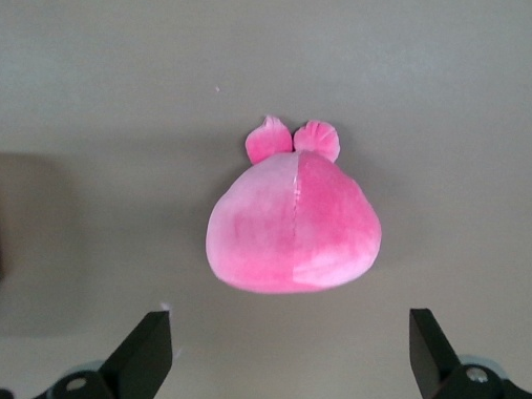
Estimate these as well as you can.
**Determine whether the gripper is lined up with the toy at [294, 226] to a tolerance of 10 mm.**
nope

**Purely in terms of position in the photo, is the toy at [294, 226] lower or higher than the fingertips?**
higher

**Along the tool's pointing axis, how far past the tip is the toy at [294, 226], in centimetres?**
23.0 cm

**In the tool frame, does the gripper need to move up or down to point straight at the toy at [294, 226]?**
down

